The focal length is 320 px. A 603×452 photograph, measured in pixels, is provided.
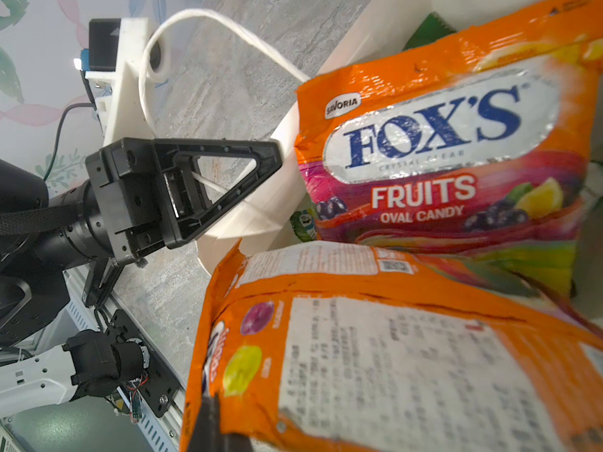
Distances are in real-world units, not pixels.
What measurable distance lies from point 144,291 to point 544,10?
0.580m

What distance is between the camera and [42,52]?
43.4 centimetres

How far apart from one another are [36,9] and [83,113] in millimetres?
163

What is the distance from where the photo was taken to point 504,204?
0.554 ft

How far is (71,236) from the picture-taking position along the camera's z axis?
0.189 meters

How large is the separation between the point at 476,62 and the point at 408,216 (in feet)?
0.222

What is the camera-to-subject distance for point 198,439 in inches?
2.73

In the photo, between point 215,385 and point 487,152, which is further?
point 487,152

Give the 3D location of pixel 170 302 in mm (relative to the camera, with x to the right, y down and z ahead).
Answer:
(-231, 128, 517)

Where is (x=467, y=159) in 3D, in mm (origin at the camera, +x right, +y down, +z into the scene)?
(70, -28, 168)

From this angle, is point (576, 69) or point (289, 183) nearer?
point (576, 69)

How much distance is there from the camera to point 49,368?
349 millimetres

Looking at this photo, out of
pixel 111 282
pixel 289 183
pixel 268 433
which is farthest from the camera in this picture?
pixel 111 282

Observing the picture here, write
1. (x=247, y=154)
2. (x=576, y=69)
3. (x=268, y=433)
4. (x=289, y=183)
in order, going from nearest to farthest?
(x=268, y=433) < (x=576, y=69) < (x=247, y=154) < (x=289, y=183)

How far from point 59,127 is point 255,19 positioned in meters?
0.396

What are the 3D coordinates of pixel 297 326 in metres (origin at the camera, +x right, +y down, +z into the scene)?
(-0.002, 0.029, 0.100)

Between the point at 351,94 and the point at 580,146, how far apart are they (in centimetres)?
9.1

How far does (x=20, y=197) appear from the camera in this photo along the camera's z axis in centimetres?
16.3

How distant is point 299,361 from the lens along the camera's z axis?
9.0 centimetres

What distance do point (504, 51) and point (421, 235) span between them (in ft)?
0.262

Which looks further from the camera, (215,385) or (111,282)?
(111,282)

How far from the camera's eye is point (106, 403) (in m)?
0.524

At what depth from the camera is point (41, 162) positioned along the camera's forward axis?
493 millimetres
